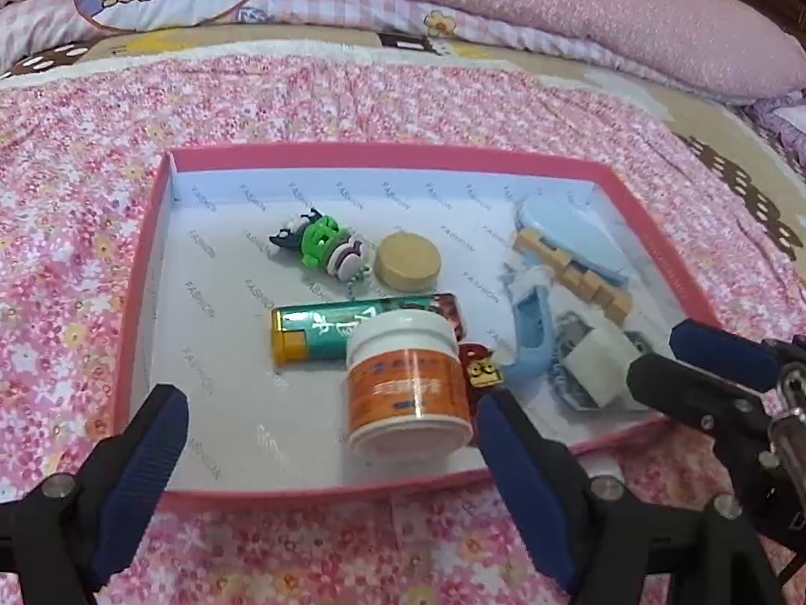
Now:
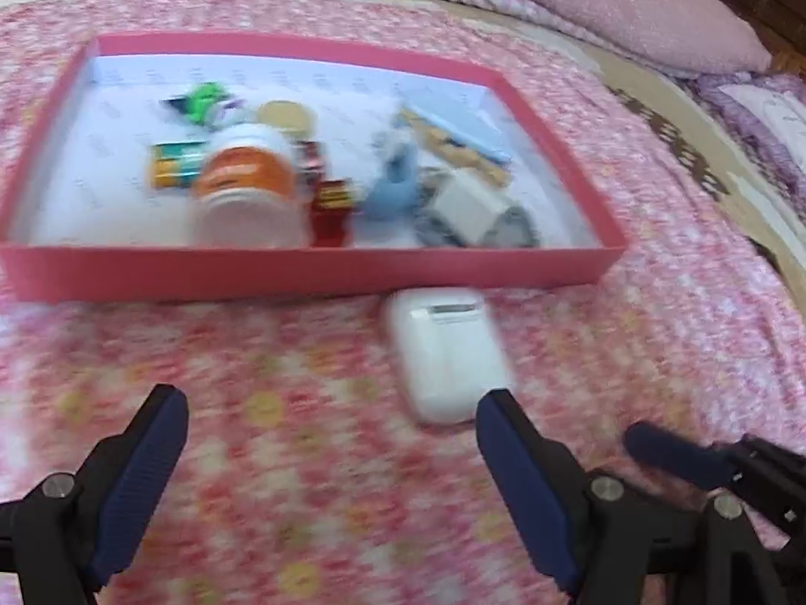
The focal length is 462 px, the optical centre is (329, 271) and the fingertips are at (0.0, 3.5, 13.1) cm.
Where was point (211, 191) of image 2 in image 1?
[376, 414]
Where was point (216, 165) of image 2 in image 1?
[373, 376]
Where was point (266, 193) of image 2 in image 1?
[440, 414]
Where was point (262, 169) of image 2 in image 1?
[435, 385]
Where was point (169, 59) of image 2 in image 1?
[261, 173]
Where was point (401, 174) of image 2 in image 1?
[542, 333]
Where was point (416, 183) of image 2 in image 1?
[554, 341]
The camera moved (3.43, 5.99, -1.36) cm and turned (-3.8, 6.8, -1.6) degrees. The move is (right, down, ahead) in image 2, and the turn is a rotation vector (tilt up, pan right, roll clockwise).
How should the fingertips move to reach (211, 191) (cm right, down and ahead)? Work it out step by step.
Match in image 1: (376, 414)
Lens distortion: small
With the camera's turn undone = (376, 414) rotated by (3.8, -6.8, 1.6) degrees = (317, 381)
Parallax in y = 381 - 191 = 190 px
Pixels from centre = 381 - 271 = 110 px
Depth = (focal length · move down - pixels from centre · move ahead) / parallax = (462 · 5.99 - 110 · (-1.36)) / 190 = (2767.38 - (-149.6)) / 190 = 2916.98 / 190 = 15.4 cm
Right of the camera ≈ -4.1 cm
Down from the camera ≈ -2.8 cm
From the fingertips = (right, down, depth) - fingertips = (-4.1, -2.8, 15.4) - (0.0, 3.5, 13.1) = (-4.1, -6.3, 2.3) cm
Is that point where the fingertips would close? no
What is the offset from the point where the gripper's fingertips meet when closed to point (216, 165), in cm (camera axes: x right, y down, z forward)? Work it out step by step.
Match in image 1: (373, 376)
Lens distortion: small
With the camera's turn undone = (373, 376) rotated by (3.8, -6.8, 1.6) degrees = (315, 344)
Parallax in y = 344 - 165 = 179 px
Pixels from centre = 344 - 271 = 73 px
Depth = (focal length · move down - pixels from centre · move ahead) / parallax = (462 · 5.99 - 73 · (-1.36)) / 179 = (2767.38 - (-99.28)) / 179 = 2866.66 / 179 = 16.0 cm
Right of the camera ≈ -4.1 cm
Down from the camera ≈ -3.8 cm
From the fingertips = (right, down, depth) - fingertips = (-4.1, -3.8, 16.0) - (0.0, 3.5, 13.1) = (-4.1, -7.3, 2.9) cm
Is that point where the fingertips would close? no
